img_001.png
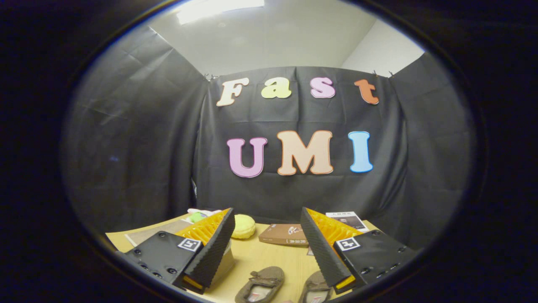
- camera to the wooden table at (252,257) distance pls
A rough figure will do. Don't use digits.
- fifteen inches
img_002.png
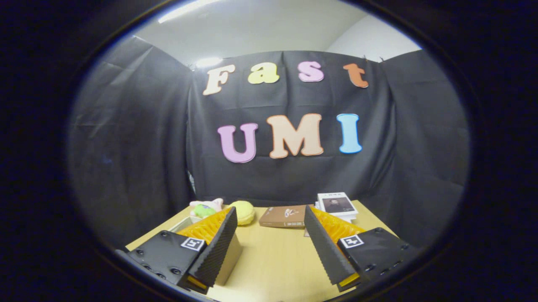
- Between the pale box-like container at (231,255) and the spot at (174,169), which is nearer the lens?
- the pale box-like container at (231,255)
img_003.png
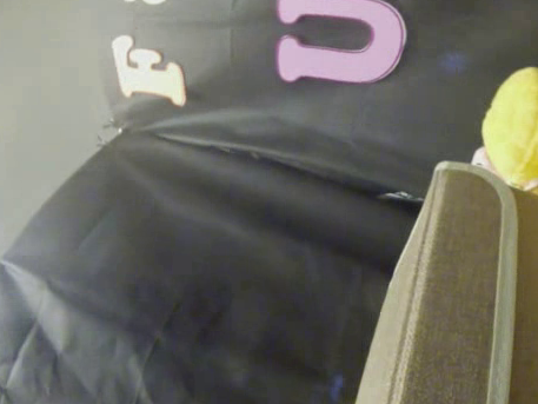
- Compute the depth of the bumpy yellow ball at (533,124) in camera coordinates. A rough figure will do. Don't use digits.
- fourteen inches
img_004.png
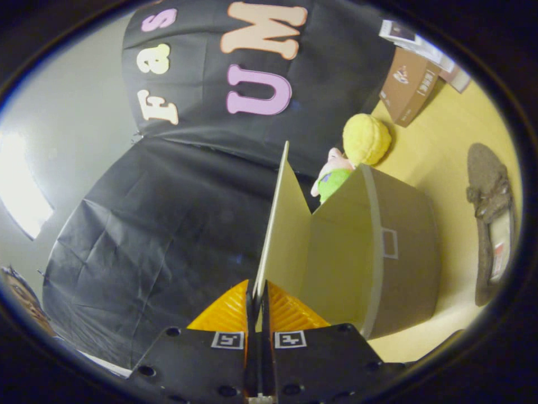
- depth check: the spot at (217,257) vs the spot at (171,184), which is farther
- the spot at (171,184)
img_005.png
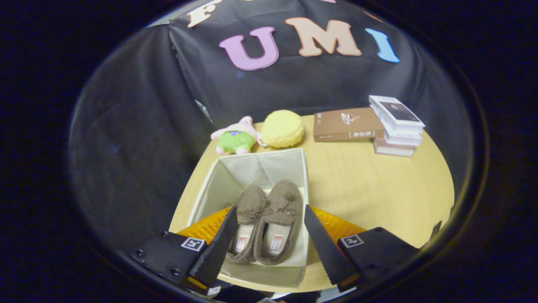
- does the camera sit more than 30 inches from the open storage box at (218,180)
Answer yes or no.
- no
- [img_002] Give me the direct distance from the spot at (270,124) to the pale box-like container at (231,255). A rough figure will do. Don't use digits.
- thirty-five inches
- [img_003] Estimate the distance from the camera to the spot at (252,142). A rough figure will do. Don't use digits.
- fifty inches
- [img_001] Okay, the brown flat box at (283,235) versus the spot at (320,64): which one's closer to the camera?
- the brown flat box at (283,235)
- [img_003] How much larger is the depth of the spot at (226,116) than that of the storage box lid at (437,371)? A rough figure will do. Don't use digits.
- forty-three inches
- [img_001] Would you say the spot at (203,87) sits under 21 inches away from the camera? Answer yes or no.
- no
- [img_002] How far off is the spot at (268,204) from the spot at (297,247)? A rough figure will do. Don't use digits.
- twenty-three inches
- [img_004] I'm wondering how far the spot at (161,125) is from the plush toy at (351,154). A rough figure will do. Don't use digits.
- forty-seven inches
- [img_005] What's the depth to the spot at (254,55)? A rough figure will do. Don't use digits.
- twenty-two inches
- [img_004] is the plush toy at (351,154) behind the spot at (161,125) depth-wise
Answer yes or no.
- no
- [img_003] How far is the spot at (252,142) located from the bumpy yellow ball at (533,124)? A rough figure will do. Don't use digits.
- thirty-eight inches
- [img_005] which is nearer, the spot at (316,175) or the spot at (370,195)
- the spot at (370,195)
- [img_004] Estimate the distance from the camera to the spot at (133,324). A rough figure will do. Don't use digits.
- sixteen inches
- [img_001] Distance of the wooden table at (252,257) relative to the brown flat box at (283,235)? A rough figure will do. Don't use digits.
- seven inches
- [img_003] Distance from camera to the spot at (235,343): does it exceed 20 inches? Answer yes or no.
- yes
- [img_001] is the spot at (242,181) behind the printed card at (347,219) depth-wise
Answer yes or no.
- yes
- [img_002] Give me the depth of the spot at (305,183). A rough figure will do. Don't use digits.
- thirty-seven inches
